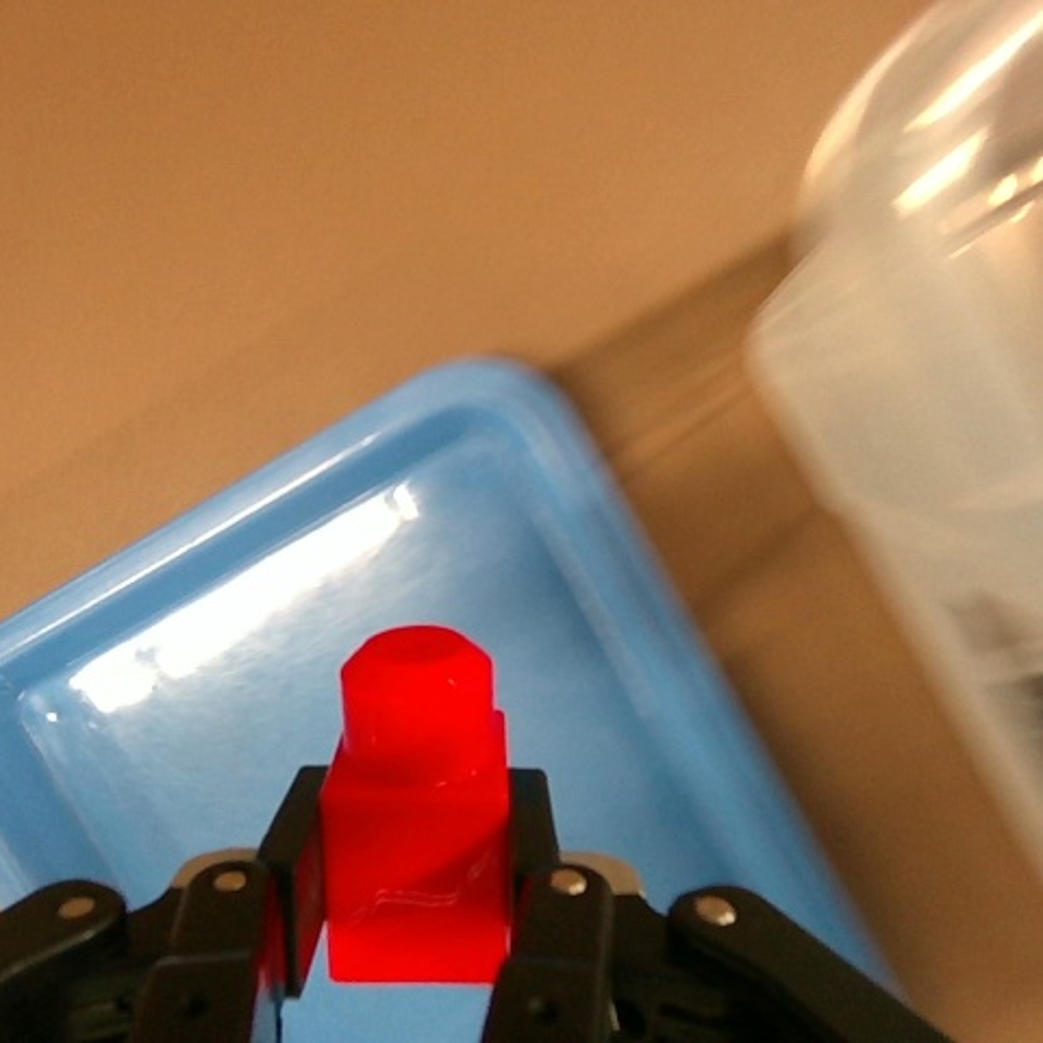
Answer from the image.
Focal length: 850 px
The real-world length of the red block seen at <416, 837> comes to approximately 5.9 centimeters.
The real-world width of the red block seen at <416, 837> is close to 3.1 centimeters.
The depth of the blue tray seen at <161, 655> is 32.3 centimeters.
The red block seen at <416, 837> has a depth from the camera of 13.5 centimeters.
